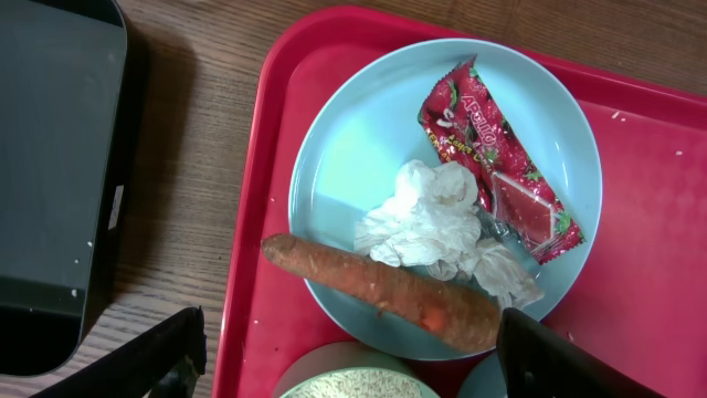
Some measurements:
[request] offset fingertips→the plate located at (367,137), gripper frame, all three axes
A rough figure will do.
[reply] 1 cm right, 1 cm up, 13 cm forward
[request] How far to go forward till I'm level with the orange carrot? A rough figure will do.
[reply] 8 cm
[request] Work out how far left or right the tray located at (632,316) is from the claw. A rough figure will do.
[reply] 20 cm right
